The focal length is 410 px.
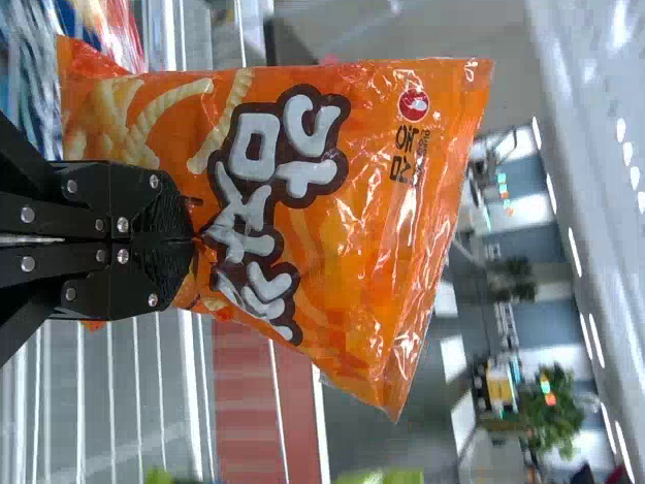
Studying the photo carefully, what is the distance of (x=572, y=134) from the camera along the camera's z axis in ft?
0.83

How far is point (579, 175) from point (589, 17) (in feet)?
0.34

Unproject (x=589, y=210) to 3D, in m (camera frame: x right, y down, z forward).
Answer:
(0.164, -0.020, 0.245)

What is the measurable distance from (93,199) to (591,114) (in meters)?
0.28

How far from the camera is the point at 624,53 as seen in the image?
0.24 meters

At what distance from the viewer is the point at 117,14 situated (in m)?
0.41

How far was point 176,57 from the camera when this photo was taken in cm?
45.1

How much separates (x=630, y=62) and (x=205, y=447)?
449 millimetres

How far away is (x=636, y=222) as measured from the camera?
234 mm

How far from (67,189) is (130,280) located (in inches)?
1.46

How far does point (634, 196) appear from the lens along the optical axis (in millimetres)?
236

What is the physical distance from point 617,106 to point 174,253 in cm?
26.8

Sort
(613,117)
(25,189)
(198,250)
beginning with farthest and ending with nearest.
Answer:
1. (613,117)
2. (198,250)
3. (25,189)

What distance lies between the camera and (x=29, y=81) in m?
0.35

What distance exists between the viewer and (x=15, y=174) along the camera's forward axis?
0.10 meters

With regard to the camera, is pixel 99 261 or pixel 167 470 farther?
pixel 167 470

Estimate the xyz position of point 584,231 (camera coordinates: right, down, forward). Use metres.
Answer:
(0.161, -0.006, 0.245)

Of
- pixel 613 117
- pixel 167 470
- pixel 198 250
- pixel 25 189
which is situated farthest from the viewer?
pixel 167 470

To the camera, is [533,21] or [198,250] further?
[533,21]

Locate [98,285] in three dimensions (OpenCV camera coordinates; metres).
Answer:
(-0.067, 0.013, 0.122)

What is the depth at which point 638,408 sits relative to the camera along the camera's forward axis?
226 mm

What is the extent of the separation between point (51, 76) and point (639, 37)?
44.9cm

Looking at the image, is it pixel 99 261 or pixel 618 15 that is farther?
pixel 618 15
